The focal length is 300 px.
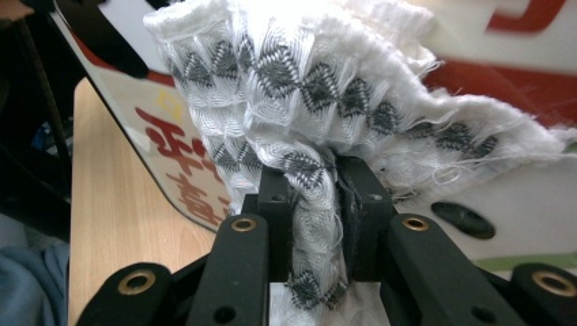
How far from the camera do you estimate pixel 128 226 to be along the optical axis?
0.29 meters

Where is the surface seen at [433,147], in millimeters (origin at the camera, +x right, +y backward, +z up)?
(40, -81, 4)

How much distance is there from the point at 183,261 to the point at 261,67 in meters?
0.23

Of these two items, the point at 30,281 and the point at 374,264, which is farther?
the point at 30,281

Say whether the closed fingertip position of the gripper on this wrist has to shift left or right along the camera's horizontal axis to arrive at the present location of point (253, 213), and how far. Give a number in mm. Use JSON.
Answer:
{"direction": "left", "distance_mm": 18}

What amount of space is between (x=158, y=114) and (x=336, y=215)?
0.13 metres

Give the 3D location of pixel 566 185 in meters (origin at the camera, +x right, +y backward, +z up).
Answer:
(0.067, -0.070, -0.005)

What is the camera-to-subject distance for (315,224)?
0.261 ft

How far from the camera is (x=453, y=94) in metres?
0.07

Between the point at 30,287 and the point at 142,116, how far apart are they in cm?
23.7

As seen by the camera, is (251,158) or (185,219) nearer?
(251,158)

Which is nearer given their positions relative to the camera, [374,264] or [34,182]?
[374,264]

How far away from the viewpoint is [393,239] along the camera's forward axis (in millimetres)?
66

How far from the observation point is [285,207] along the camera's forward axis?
0.238 ft

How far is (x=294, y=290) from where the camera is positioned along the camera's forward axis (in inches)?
3.28

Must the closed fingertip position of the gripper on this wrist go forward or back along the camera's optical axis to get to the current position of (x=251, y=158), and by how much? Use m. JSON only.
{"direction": "back", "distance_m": 0.019}

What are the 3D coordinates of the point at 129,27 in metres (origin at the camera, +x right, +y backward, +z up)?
(-0.068, -0.126, 0.058)

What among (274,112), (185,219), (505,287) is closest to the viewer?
(505,287)

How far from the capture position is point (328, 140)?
0.276ft

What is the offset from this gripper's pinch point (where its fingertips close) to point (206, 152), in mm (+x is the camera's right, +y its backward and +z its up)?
(-55, -54, 12)

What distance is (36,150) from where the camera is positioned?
121.6 centimetres

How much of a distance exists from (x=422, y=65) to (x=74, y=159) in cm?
42.0

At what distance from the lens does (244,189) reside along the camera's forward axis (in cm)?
10.0

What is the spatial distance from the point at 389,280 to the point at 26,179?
1.614 ft

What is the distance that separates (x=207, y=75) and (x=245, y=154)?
0.03 meters

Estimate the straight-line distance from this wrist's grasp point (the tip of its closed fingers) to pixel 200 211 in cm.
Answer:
15.1

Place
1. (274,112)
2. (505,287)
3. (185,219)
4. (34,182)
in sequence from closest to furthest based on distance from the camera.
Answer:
(505,287) → (274,112) → (185,219) → (34,182)
